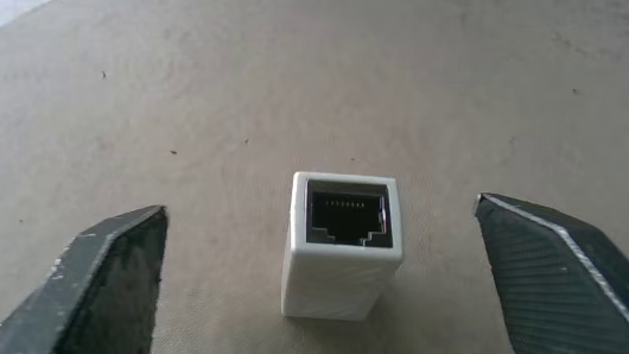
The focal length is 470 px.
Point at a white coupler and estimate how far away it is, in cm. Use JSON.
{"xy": [342, 246], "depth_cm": 8.3}
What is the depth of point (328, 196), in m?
0.09
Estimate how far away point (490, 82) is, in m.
0.15
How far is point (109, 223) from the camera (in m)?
0.09
